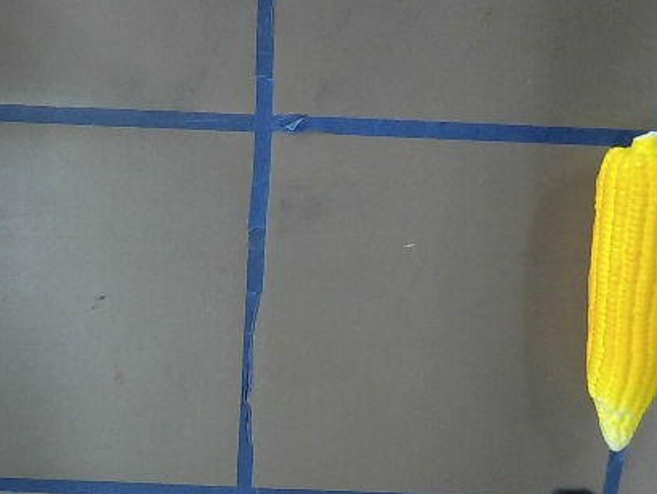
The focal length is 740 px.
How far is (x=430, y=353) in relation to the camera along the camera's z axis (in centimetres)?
46.9

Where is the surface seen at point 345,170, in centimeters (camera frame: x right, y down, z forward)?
(1.0, -4.5, 43.6)

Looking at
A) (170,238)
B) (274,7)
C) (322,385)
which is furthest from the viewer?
(322,385)

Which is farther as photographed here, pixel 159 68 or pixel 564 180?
pixel 564 180

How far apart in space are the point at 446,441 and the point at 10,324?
284 mm

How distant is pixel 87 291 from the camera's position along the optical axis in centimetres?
44.2

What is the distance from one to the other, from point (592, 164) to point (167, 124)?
0.249 meters

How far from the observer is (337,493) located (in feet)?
1.602

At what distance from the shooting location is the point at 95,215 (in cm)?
43.1

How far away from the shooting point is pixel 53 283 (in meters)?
0.439

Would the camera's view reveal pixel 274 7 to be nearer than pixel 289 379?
Yes

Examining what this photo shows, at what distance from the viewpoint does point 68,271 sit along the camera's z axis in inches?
17.25

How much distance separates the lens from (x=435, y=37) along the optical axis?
1.382 feet

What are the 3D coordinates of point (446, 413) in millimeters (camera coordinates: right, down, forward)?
(74, 105, 480)

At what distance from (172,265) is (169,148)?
71 millimetres

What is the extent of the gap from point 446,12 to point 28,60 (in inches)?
9.33

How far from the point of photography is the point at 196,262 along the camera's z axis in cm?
44.3

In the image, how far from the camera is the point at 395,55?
1.384 feet

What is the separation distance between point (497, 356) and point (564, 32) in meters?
0.197

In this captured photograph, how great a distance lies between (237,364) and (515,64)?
0.242 metres

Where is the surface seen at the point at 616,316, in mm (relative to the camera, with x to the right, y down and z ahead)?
(160, 39, 429)

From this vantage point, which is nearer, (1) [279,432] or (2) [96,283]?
(2) [96,283]

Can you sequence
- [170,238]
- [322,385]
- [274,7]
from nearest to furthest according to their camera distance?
[274,7] < [170,238] < [322,385]
